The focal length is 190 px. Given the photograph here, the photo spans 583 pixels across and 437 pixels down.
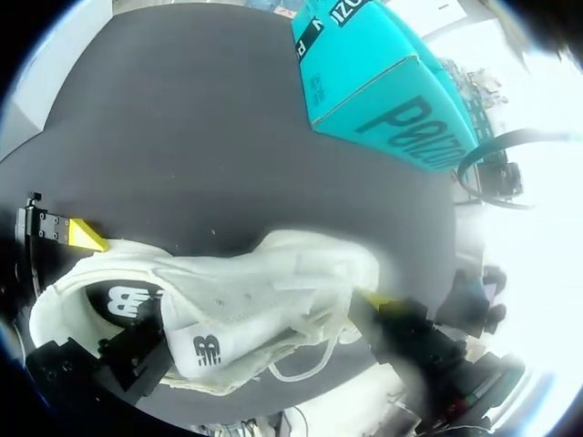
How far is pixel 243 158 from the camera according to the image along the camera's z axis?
0.18 meters

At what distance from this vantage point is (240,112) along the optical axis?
7.05 inches

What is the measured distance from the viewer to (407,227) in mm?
296

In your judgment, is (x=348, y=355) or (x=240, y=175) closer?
(x=240, y=175)

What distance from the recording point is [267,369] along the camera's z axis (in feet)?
0.57

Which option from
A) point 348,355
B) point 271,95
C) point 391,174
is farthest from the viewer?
point 391,174

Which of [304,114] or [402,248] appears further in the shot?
[402,248]

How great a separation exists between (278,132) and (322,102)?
6.2 cm

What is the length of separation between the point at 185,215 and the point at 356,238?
20.0 cm

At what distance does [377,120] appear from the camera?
182 mm

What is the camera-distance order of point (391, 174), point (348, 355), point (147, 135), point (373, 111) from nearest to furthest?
point (147, 135) < point (373, 111) < point (348, 355) < point (391, 174)

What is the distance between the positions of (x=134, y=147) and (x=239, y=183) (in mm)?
115

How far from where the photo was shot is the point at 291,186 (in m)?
0.20

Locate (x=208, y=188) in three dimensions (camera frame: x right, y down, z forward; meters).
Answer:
(-0.070, -0.030, 0.164)

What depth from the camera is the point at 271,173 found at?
7.52 inches

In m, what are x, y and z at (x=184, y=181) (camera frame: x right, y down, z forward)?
(-0.091, -0.035, 0.155)

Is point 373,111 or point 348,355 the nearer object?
point 373,111

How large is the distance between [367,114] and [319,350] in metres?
0.29

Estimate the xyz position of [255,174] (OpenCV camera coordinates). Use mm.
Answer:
(-30, -45, 184)

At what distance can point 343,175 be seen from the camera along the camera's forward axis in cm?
23.3

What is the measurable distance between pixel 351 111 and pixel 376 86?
0.05m

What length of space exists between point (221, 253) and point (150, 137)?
0.439 feet

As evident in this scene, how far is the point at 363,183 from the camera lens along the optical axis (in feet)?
0.81
